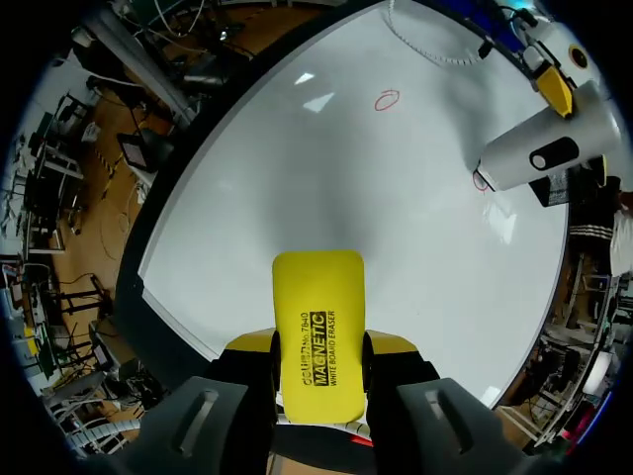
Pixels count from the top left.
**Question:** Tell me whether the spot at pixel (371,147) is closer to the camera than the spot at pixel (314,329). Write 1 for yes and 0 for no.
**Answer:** 0

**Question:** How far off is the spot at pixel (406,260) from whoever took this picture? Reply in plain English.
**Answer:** Along the camera's viewing axis, the spot at pixel (406,260) is 19.2 cm out.

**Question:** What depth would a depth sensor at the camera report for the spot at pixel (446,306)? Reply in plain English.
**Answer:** The depth of the spot at pixel (446,306) is 18.9 cm.

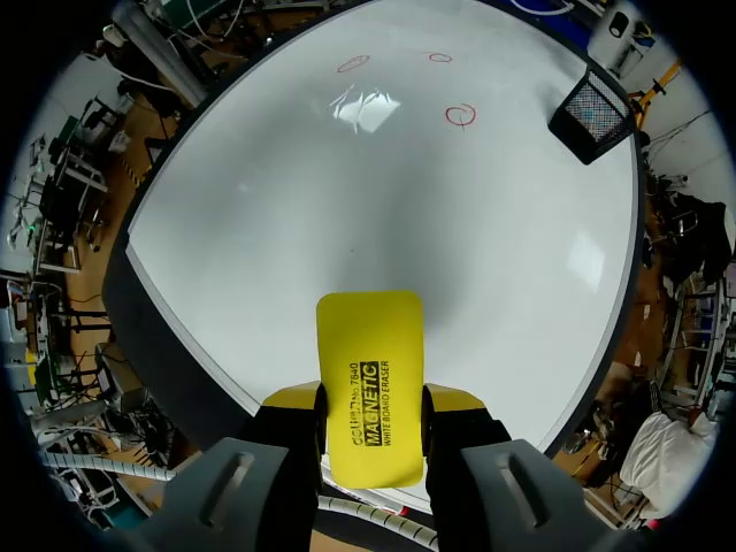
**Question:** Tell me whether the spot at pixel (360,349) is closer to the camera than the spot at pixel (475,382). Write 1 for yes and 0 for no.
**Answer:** 1

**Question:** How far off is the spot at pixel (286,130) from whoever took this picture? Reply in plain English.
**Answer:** Along the camera's viewing axis, the spot at pixel (286,130) is 20.4 cm out.

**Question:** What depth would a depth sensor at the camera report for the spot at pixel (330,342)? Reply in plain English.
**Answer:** The depth of the spot at pixel (330,342) is 10.0 cm.

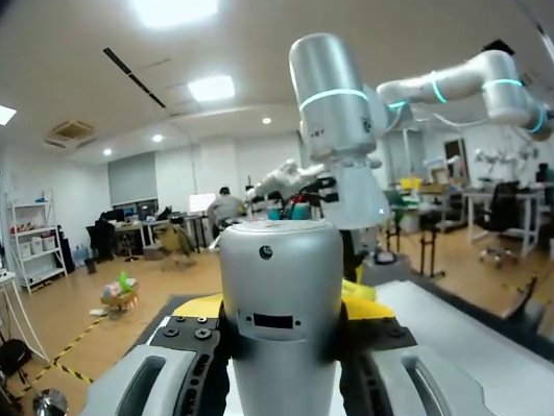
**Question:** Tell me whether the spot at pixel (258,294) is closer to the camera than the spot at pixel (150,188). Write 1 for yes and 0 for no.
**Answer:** 1

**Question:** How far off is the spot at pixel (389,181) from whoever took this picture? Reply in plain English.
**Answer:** Along the camera's viewing axis, the spot at pixel (389,181) is 412.7 cm out.

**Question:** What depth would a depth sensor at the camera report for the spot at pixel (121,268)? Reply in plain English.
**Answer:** The depth of the spot at pixel (121,268) is 334.4 cm.

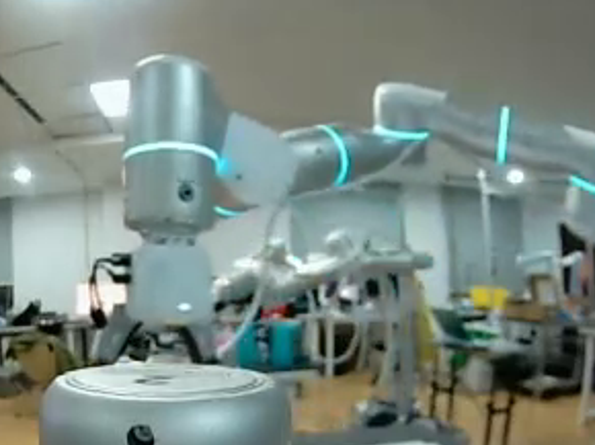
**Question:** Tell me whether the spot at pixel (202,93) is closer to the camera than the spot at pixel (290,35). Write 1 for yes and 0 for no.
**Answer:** 1

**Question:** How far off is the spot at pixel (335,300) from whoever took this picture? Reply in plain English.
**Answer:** Along the camera's viewing axis, the spot at pixel (335,300) is 520.1 cm out.

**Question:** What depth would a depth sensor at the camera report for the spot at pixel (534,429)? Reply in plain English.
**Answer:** The depth of the spot at pixel (534,429) is 272.2 cm.

